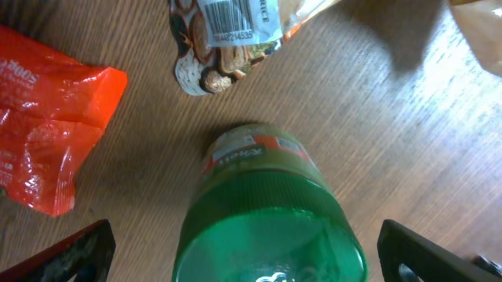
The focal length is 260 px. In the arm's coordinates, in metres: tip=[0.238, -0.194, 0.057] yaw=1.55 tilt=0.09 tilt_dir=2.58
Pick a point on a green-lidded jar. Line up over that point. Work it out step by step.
Green-lidded jar: at (267, 233)
Where the gripper would land: (248, 233)
Offset right in the image: about 0.006 m
Offset up in the image: about 0.014 m
Image right, in the arm's axes = (cos(yaw), sin(yaw)) = (cos(1.55), sin(1.55)) = (0.021, 1.000)
Image up, in the arm's axes = (-sin(yaw), cos(yaw)) = (-1.000, 0.021)
Move = offset right * image right + offset up * image up = 0.006 * (0.021, 1.000) + 0.014 * (-1.000, 0.021) = (-0.014, 0.006) m
Goal = tip + move = (0.238, -0.194) + (-0.014, 0.006) = (0.224, -0.188) m
Distance to move = sqrt((-0.014)^2 + 0.006^2) = 0.015 m
Lined up before moving (within 0.02 m)? 0.015 < 0.02, so yes
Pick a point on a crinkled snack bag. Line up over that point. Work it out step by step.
Crinkled snack bag: at (60, 94)
Where the gripper would land: (248, 233)
Offset right in the image: about -0.086 m
Offset up in the image: about 0.045 m
Image right, in the arm's axes = (cos(yaw), sin(yaw)) = (cos(1.55), sin(1.55)) = (0.021, 1.000)
Image up, in the arm's axes = (-sin(yaw), cos(yaw)) = (-1.000, 0.021)
Move = offset right * image right + offset up * image up = -0.086 * (0.021, 1.000) + 0.045 * (-1.000, 0.021) = (-0.047, -0.085) m
Goal = tip + move = (0.238, -0.194) + (-0.047, -0.085) = (0.191, -0.279) m
Distance to move = sqrt((-0.047)^2 + (-0.085)^2) = 0.097 m
Lined up before moving (within 0.02 m)? 0.097 >= 0.02, so no
